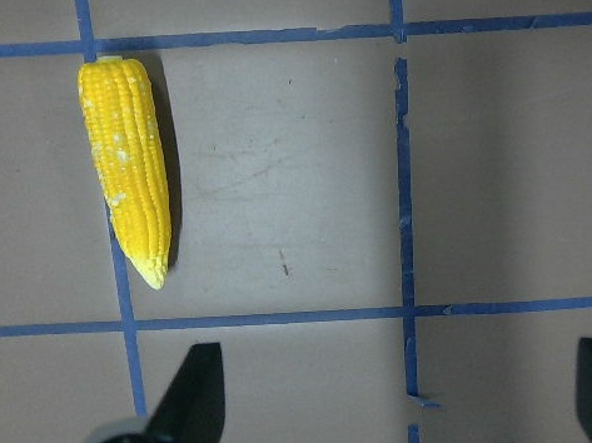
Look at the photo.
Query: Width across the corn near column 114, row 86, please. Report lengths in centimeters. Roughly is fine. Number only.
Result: 5
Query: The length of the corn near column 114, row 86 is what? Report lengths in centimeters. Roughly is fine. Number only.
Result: 18
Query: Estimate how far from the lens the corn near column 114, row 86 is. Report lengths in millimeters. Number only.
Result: 411
